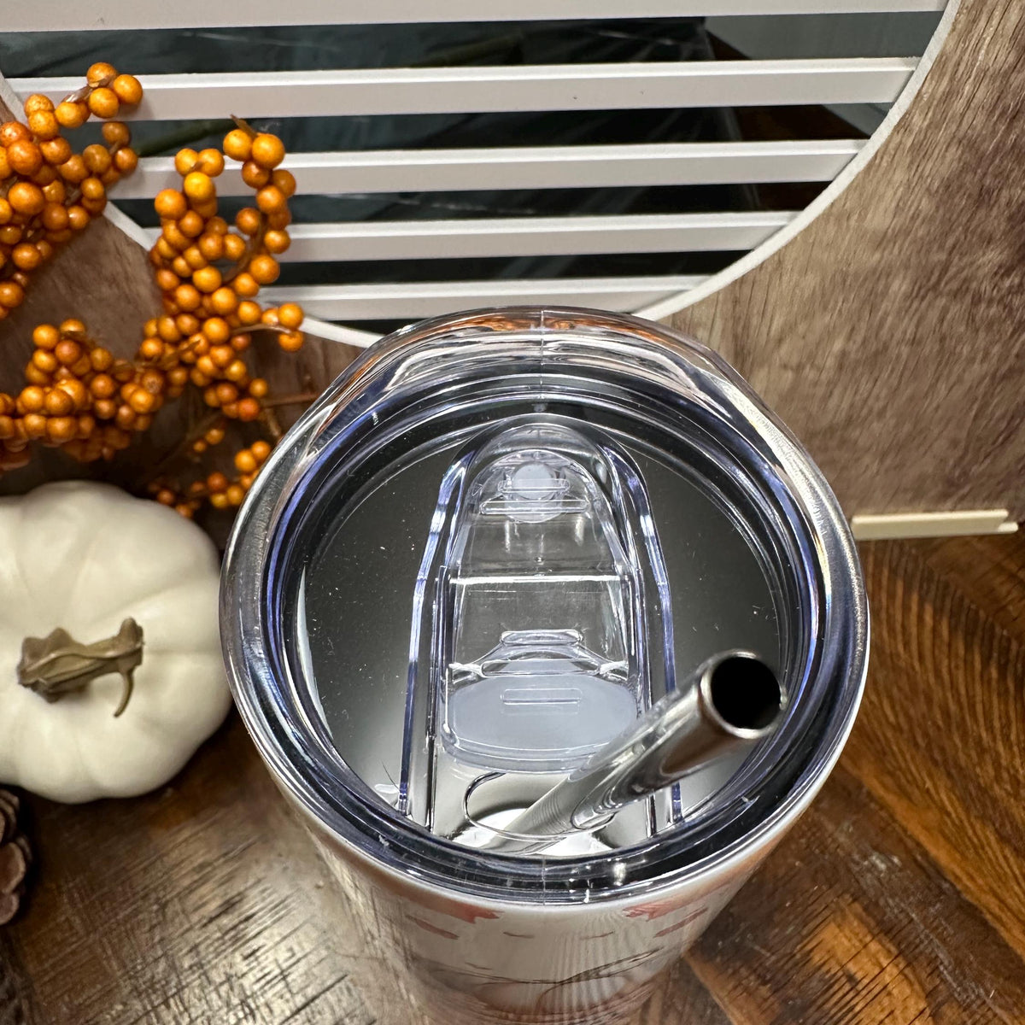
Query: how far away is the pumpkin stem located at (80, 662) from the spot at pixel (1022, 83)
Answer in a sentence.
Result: The distance from the spot at pixel (1022, 83) to the pumpkin stem located at (80, 662) is 17.8 centimetres.
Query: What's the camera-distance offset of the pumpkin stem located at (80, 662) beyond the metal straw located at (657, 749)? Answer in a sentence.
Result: The camera's distance to the pumpkin stem located at (80, 662) is greater than its distance to the metal straw located at (657, 749) by 9.0 centimetres.
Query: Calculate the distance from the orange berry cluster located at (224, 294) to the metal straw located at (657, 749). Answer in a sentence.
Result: A straight line from the orange berry cluster located at (224, 294) to the metal straw located at (657, 749) would be 12.1 centimetres long.
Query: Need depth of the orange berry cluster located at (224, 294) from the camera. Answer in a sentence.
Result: The orange berry cluster located at (224, 294) appears at a camera distance of 27.3 centimetres.
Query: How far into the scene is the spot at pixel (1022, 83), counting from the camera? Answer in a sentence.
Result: The distance from the camera to the spot at pixel (1022, 83) is 25.7 centimetres.
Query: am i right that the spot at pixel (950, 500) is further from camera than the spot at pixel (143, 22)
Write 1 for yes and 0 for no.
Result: 1
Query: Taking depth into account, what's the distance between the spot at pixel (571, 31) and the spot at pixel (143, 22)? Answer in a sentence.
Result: The segment joining the spot at pixel (571, 31) and the spot at pixel (143, 22) has a length of 6.4 centimetres.
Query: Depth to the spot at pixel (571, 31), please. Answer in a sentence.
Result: The spot at pixel (571, 31) sits 25.8 centimetres from the camera.
